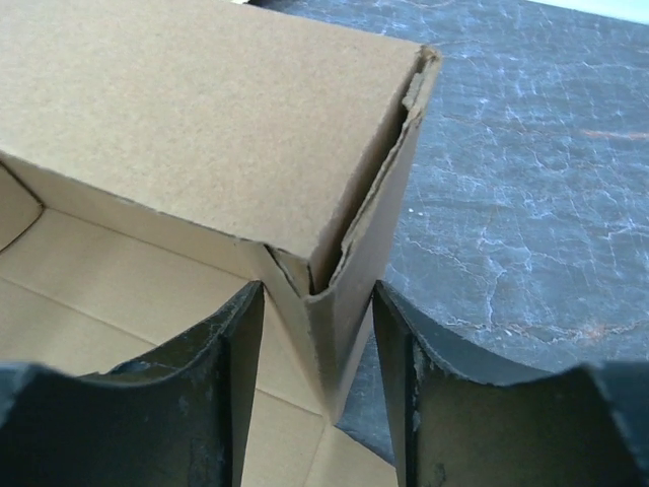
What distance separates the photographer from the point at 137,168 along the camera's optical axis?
0.326ft

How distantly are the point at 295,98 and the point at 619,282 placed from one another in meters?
0.255

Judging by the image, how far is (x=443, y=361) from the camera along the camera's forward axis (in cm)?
7.8

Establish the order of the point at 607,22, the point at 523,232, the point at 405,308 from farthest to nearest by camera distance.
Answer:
1. the point at 607,22
2. the point at 523,232
3. the point at 405,308

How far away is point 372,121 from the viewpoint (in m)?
0.101

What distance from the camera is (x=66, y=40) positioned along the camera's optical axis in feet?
0.407

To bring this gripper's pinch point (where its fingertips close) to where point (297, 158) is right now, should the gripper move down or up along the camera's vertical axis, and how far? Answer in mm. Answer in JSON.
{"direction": "up", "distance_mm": 39}

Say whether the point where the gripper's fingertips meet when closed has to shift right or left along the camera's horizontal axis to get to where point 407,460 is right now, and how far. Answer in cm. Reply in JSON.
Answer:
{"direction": "right", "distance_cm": 2.3}

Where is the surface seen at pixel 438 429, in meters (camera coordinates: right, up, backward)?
(0.020, -0.033, -0.069)

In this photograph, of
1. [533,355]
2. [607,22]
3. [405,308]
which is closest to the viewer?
[405,308]

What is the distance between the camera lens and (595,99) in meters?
0.332

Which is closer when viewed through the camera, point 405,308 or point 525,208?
point 405,308

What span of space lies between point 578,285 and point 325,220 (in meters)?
0.234

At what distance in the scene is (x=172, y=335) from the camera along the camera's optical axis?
0.244 metres

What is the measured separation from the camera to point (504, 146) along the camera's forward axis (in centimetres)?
31.0

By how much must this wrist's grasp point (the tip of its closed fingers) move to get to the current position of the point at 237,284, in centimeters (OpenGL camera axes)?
(-5.3, -0.8, -10.9)

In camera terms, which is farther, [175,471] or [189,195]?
[189,195]

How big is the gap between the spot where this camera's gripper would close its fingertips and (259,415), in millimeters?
111

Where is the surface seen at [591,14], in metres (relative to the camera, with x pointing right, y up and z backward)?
(0.265, 0.226, -0.387)

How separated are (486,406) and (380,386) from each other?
188 mm

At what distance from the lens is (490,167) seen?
0.986 ft

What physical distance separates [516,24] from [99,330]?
44.6cm

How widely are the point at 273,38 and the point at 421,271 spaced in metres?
0.182

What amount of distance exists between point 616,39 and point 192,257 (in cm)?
42.8

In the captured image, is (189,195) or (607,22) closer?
(189,195)

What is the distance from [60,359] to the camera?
0.783 feet

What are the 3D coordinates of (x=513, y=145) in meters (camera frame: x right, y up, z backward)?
(0.150, 0.078, -0.310)
